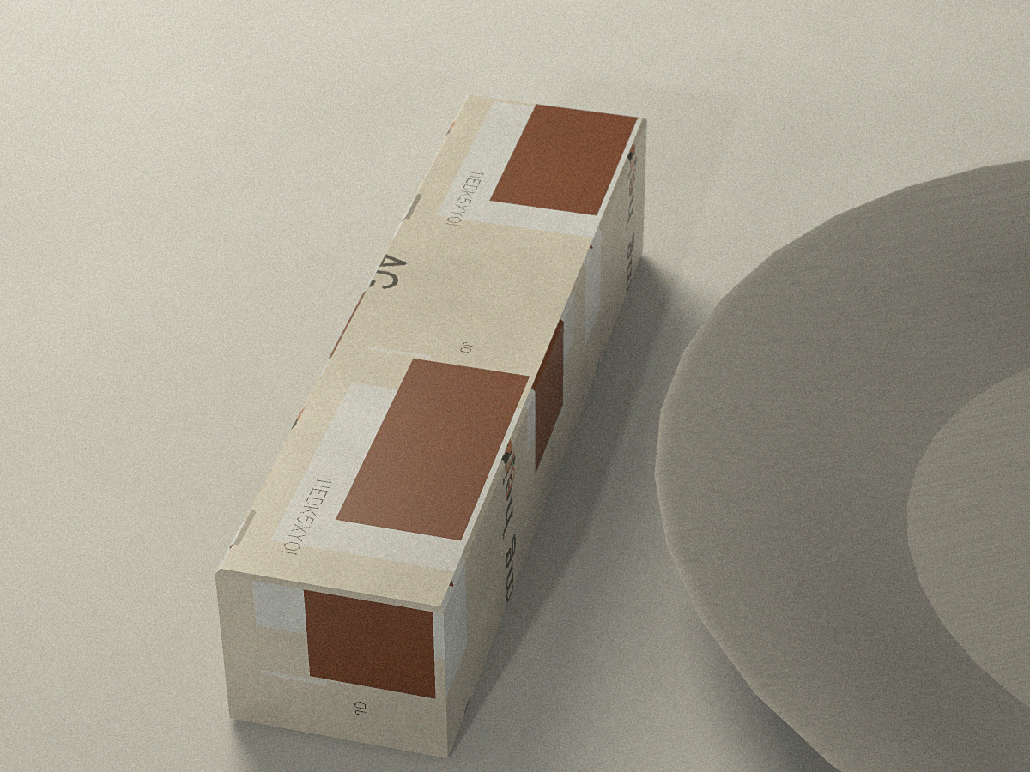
Prompt: Work out how far the box at (x=435, y=433) is from the spot at (x=690, y=368). Report lengths in metres. Round it. Number only.
Response: 0.07

Prompt: How far does the camera sit from the box at (x=435, y=433)? Report lengths in metres. Round it. Number only.
Response: 0.47

Prompt: Please tell me the depth of the spot at (x=448, y=609) as seen from the camera. Report lengths in metres. Round it. Number only.
Response: 0.44

